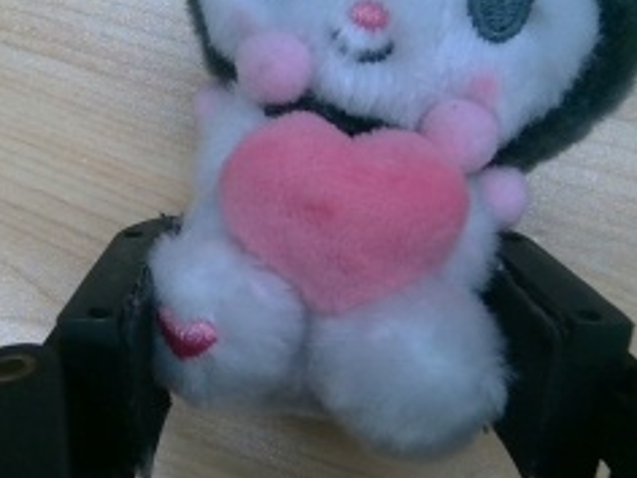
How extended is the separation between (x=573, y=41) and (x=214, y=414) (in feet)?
0.291

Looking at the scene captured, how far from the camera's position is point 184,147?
0.390 feet

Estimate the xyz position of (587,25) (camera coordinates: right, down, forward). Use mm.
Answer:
(35, -28, 79)

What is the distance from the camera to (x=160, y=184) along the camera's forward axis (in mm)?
118

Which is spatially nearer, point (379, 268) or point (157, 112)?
point (379, 268)

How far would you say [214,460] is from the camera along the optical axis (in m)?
0.115

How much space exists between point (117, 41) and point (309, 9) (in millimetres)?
64

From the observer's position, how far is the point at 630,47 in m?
0.077

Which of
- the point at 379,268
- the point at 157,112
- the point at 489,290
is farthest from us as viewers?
the point at 157,112

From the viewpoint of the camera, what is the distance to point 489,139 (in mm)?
72

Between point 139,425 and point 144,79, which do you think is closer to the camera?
point 139,425

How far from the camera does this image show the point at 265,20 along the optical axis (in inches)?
2.85

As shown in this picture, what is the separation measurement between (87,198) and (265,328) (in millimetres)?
65

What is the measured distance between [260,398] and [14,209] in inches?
2.83

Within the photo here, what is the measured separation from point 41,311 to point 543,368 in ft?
0.300

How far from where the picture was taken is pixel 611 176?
0.129 meters

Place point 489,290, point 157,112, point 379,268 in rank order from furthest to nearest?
point 157,112, point 489,290, point 379,268

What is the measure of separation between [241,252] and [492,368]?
3.6 cm

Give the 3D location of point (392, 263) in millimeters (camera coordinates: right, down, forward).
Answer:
(8, 3, 66)

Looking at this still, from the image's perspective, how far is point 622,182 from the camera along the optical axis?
130 mm

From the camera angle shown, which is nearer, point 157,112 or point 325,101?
point 325,101

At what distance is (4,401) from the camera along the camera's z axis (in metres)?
0.060

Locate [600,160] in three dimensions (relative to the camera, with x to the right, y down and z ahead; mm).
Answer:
(59, -17, 129)
